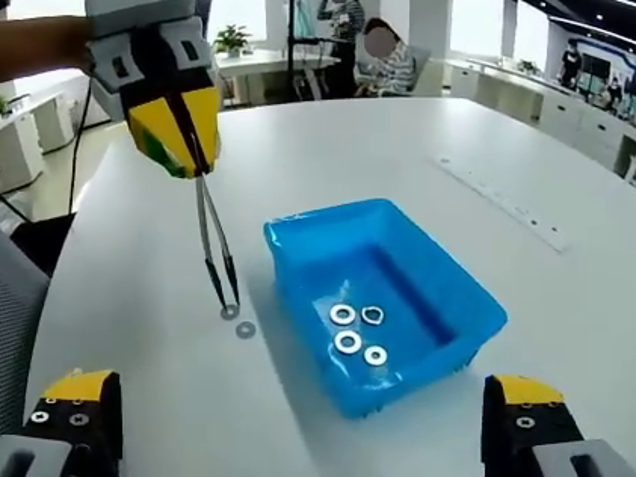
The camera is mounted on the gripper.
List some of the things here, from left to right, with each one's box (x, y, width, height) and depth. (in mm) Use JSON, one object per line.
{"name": "white cabinet", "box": [32, 95, 42, 57], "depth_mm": 2744}
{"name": "green potted plant", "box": [215, 24, 34, 33], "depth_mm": 2665}
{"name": "white desk", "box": [215, 50, 122, 54], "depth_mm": 2016}
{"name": "blue plastic tray", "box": [264, 199, 244, 218], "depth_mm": 259}
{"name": "metal washer", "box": [329, 303, 28, 23], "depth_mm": 248}
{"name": "metal washer", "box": [334, 331, 29, 24], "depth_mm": 218}
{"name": "metal washer", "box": [361, 305, 23, 21], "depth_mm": 247}
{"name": "metal washer", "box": [364, 346, 24, 21], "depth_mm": 215}
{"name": "white power strip", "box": [437, 157, 131, 97], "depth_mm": 338}

